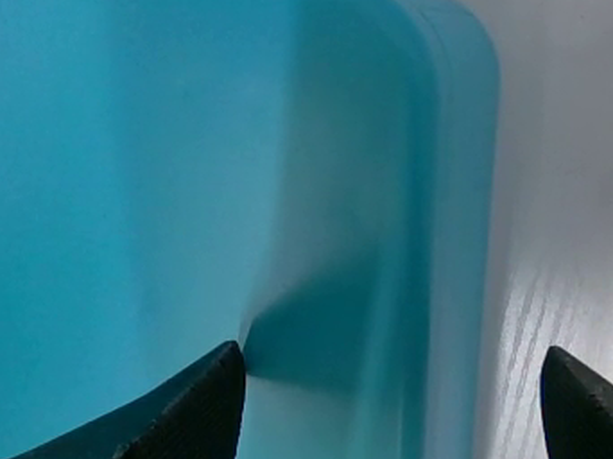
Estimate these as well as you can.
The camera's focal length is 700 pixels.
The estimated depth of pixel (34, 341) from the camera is 6.9 inches.
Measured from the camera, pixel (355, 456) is 5.8 inches away.
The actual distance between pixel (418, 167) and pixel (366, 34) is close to 1.0 inches.
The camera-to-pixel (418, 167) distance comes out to 5.0 inches.
